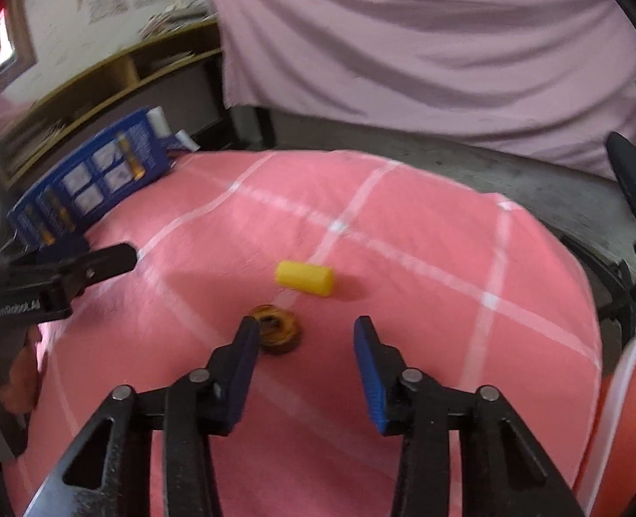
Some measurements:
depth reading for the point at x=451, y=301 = 131 millimetres
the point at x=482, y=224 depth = 164 millimetres
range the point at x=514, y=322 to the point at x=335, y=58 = 926 millimetres
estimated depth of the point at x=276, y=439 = 90 millimetres
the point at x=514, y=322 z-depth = 116 millimetres
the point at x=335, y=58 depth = 715 millimetres
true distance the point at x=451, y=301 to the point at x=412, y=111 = 822 millimetres
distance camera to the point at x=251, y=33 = 719 millimetres
